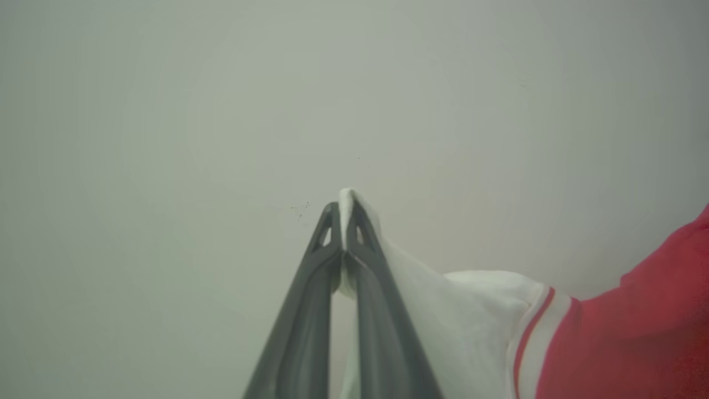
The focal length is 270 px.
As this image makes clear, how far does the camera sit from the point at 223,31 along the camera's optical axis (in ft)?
1.229

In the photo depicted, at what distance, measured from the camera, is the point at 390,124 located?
38.2 cm

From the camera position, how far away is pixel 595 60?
0.382m

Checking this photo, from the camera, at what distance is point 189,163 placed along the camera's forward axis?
0.368 m

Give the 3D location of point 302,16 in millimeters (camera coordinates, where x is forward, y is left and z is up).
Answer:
(379, 73, 247)

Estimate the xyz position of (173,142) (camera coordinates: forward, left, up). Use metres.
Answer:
(0.367, 0.249, 0.066)

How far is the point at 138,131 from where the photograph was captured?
364 mm

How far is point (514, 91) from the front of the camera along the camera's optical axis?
382 millimetres

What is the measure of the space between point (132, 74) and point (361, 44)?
12.81 inches

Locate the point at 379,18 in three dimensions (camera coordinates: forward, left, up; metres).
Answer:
(0.383, -0.037, 0.248)

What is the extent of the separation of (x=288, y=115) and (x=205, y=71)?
5.20 inches

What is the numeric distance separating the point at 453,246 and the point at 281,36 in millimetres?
403

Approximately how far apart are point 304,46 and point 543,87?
34.6 cm

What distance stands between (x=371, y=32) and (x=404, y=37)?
0.158ft

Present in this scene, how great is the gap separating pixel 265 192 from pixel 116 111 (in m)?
0.235

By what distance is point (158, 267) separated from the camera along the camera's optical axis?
384 mm

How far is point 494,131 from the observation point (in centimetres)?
38.7

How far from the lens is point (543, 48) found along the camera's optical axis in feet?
1.251
